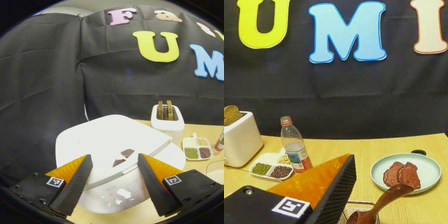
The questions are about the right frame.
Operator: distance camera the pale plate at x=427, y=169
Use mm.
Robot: Somewhere near 508 millimetres.
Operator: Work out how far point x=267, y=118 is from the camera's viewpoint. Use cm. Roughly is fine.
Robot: That's 103 centimetres.
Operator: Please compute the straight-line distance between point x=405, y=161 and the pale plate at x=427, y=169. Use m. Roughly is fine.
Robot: Somewhere around 0.08 metres.
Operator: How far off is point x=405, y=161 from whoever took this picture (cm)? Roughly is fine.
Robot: Depth: 57 centimetres.
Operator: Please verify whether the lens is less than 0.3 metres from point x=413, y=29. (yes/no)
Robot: no
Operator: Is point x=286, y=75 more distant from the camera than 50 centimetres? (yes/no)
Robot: yes
